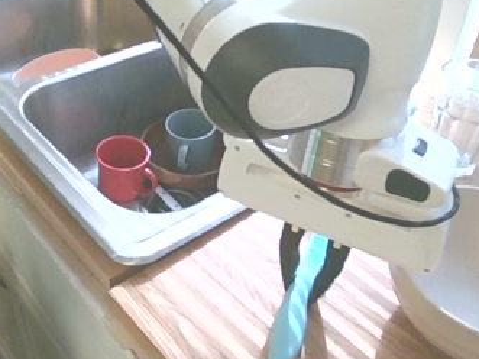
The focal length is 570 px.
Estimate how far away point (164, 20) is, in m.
0.423
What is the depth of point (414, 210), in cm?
42.6
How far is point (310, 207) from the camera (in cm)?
48.8
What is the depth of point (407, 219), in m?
0.446
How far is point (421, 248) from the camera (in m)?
0.449
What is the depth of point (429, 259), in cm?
44.9
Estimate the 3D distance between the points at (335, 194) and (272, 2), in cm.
19.5
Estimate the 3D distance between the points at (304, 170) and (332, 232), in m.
0.081
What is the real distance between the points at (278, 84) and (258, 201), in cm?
19.6
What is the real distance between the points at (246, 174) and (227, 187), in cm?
2.8
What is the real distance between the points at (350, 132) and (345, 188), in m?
0.063
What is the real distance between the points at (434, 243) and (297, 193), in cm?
11.2
